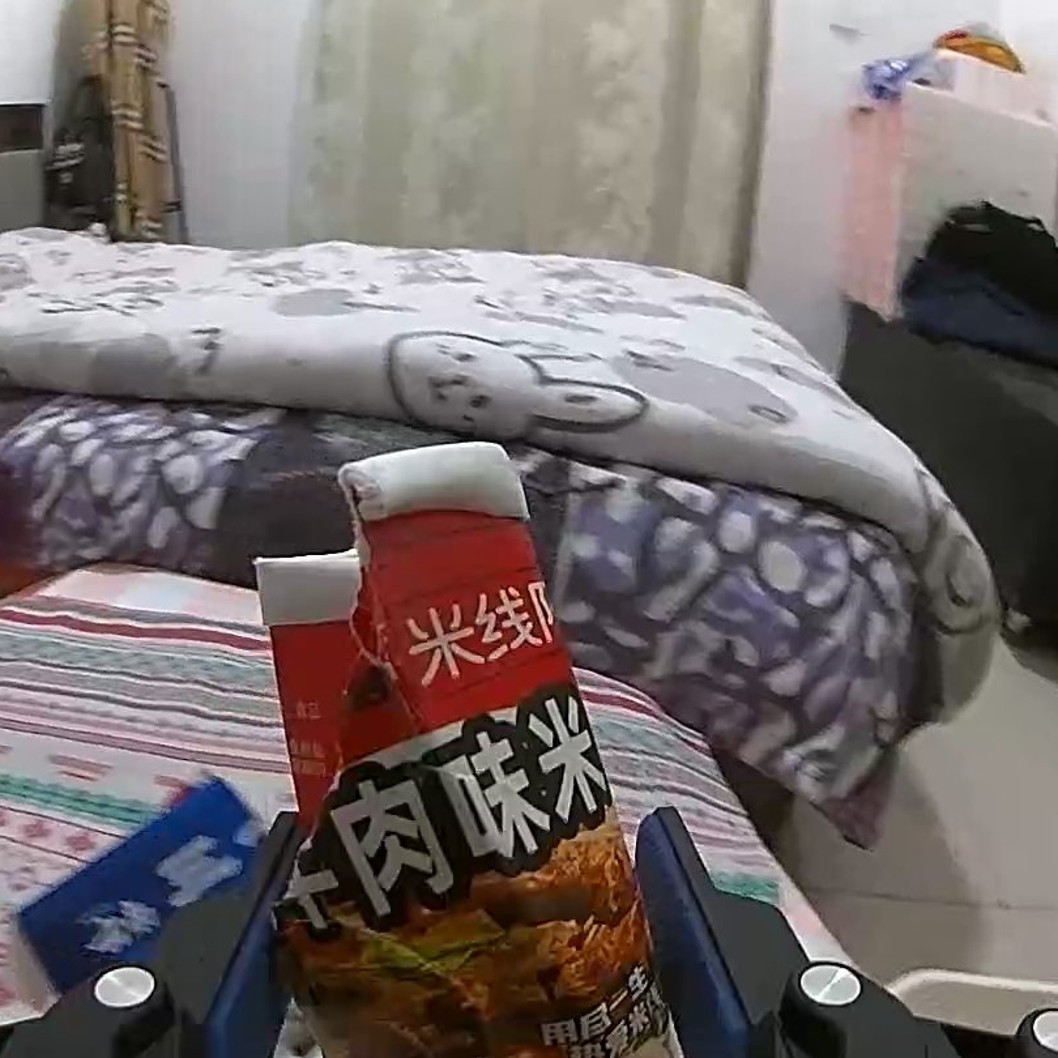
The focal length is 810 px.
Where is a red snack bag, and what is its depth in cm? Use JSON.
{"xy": [463, 928], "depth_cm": 8.3}
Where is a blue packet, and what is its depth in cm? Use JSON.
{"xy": [106, 916], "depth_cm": 25.6}
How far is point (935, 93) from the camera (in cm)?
142.0
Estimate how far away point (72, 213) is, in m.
2.035
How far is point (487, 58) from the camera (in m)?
2.071
